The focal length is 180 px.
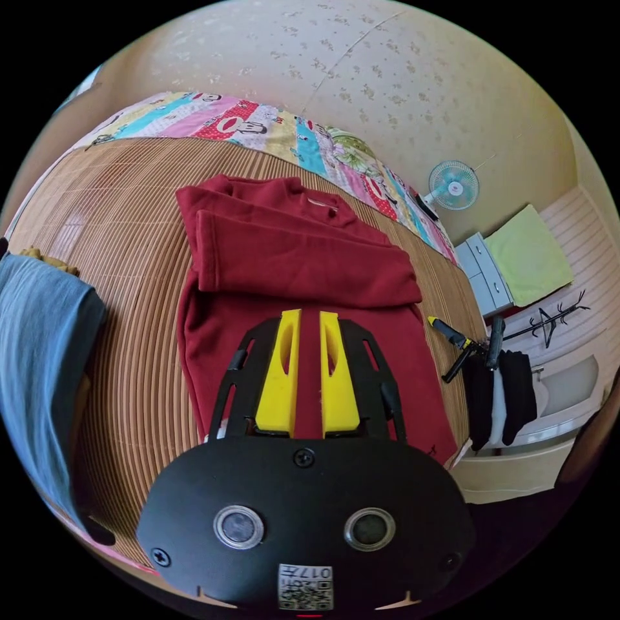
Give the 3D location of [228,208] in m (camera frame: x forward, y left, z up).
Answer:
(0.233, 0.131, 0.163)

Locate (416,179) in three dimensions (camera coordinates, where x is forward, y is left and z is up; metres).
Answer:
(1.105, -0.849, 1.127)

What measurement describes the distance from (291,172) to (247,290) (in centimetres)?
40.7

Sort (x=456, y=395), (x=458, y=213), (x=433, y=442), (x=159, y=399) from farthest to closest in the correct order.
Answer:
(x=458, y=213)
(x=456, y=395)
(x=433, y=442)
(x=159, y=399)

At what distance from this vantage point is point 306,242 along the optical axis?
0.968 ft

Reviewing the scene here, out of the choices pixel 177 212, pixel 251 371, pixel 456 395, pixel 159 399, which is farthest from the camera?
pixel 456 395

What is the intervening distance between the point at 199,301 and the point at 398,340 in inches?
13.91

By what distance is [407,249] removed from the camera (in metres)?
0.579

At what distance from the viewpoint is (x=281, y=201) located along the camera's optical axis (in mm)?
318

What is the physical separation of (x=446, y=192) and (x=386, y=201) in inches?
29.66

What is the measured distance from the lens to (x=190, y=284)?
168 mm

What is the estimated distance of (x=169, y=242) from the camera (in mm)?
195

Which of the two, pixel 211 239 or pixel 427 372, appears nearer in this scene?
pixel 211 239

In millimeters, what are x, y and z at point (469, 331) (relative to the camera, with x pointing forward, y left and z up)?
(669, -733, -75)

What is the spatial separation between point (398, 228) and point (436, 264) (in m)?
0.272

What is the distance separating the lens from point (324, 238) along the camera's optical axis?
1.051 ft

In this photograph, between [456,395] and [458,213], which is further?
[458,213]

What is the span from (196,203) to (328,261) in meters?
0.233

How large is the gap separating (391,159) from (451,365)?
142.3cm

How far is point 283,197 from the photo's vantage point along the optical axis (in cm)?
32.1

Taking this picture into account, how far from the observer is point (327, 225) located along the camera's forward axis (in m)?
0.349

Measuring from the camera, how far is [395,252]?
0.417 m

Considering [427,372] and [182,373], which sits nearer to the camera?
[182,373]
